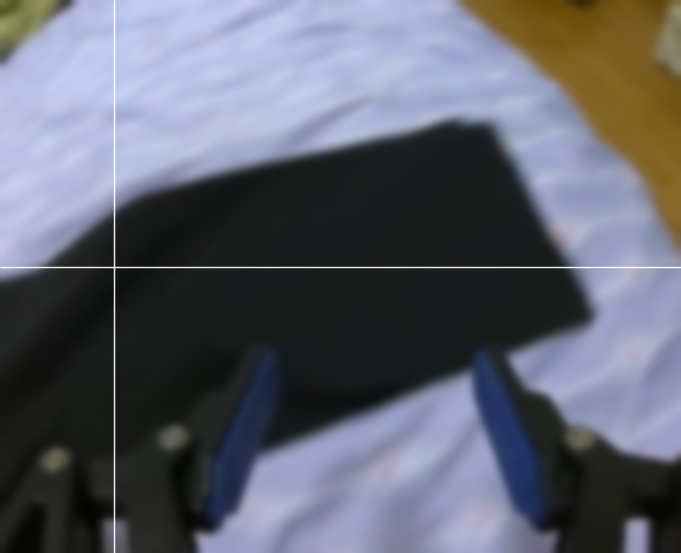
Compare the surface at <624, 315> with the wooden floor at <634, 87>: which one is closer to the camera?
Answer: It looks like the surface at <624, 315> is nearer.
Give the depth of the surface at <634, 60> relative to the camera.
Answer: Close to 1042 mm.
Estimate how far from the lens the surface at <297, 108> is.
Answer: Approximately 375 mm.
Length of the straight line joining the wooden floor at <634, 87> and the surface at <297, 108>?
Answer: My estimate is 1186 mm.
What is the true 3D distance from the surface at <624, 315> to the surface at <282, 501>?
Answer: It's about 243 mm.
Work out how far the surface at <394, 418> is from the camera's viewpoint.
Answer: Roughly 233 mm.
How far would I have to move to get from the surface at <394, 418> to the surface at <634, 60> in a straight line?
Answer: Just about 1464 mm.
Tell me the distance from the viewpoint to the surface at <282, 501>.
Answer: Estimated at 218 mm.
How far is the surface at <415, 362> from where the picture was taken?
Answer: Its depth is about 247 mm.
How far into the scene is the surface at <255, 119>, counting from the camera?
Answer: Around 377 mm.
